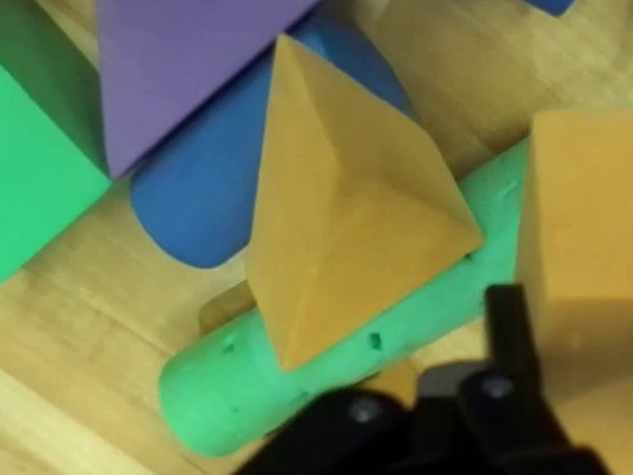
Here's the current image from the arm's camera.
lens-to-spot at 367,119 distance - 7.9 inches
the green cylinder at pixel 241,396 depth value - 10.8 inches
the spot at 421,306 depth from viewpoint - 9.4 inches
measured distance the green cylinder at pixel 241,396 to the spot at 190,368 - 0.8 inches
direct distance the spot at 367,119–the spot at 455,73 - 2.4 inches
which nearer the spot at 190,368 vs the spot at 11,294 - the spot at 190,368
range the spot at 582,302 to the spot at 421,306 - 4.6 inches
